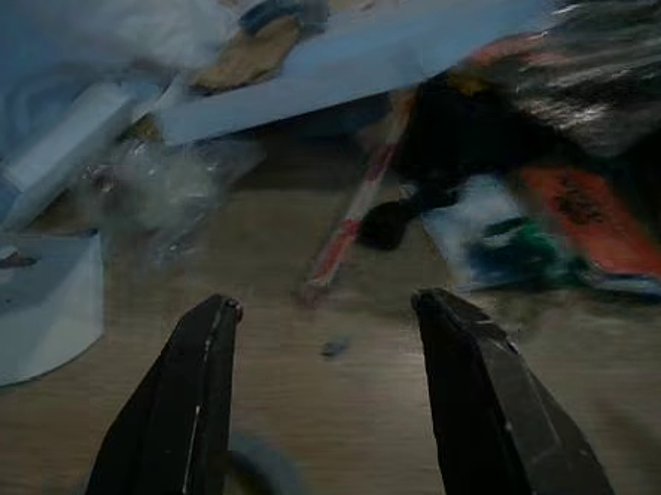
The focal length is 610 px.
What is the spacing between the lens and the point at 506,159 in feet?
1.061

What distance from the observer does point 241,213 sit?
0.278 m

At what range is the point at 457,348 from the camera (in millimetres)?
89

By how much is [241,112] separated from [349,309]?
0.103 metres

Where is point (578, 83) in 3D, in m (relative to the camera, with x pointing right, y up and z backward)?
(0.120, 0.080, -0.305)

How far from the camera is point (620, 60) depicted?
30.0cm

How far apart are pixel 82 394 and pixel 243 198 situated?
0.127 metres

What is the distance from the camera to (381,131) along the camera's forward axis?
352 mm

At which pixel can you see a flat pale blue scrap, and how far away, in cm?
[5, 311], 20.9 cm

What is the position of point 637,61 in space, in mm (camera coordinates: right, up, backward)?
(145, 88, -298)

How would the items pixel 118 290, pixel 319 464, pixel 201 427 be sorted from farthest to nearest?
1. pixel 118 290
2. pixel 319 464
3. pixel 201 427

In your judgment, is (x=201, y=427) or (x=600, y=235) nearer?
(x=201, y=427)

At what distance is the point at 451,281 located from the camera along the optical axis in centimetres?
25.4

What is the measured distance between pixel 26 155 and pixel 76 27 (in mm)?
71

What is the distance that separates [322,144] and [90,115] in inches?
4.98

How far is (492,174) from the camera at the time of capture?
1.050 feet

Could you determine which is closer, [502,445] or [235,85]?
[502,445]

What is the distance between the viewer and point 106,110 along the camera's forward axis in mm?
272
